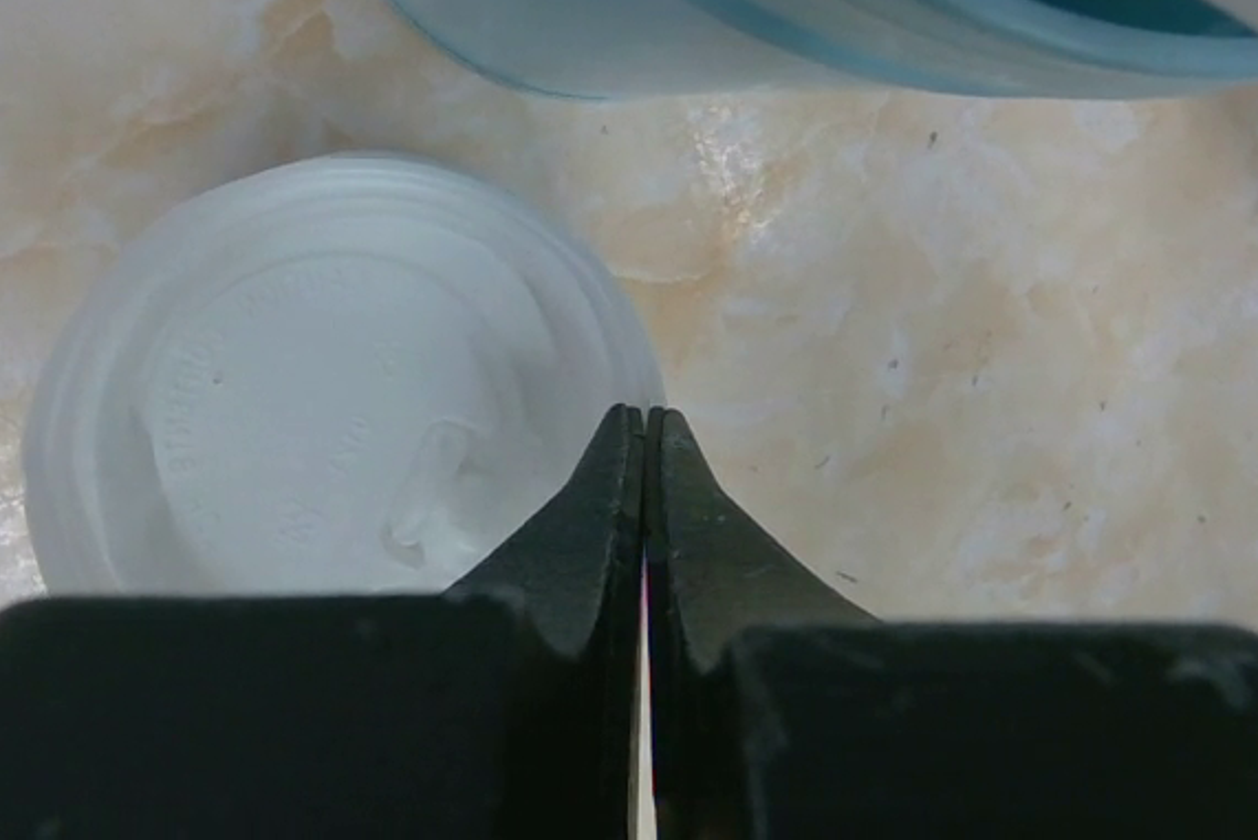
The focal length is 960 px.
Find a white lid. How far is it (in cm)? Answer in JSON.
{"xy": [346, 356], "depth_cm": 15.6}
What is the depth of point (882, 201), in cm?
22.3
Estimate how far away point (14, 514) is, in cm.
18.6
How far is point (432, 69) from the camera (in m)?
0.190
